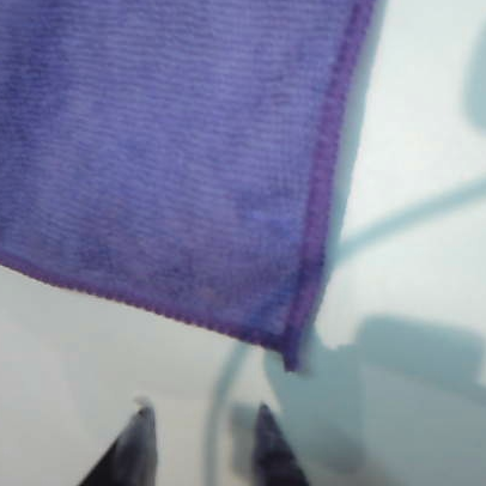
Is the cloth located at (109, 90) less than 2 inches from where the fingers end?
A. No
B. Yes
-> A
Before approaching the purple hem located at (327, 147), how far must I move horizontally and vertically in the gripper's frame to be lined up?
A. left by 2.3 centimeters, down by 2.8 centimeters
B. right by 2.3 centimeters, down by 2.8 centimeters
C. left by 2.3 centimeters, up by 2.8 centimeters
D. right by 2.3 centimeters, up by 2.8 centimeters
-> D
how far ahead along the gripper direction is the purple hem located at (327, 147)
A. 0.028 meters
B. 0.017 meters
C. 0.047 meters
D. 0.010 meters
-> C
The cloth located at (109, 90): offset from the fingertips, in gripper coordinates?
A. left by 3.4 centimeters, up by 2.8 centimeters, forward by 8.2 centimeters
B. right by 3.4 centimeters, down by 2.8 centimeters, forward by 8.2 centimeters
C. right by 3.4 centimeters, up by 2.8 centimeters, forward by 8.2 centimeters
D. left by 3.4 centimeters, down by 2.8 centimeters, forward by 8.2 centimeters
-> A
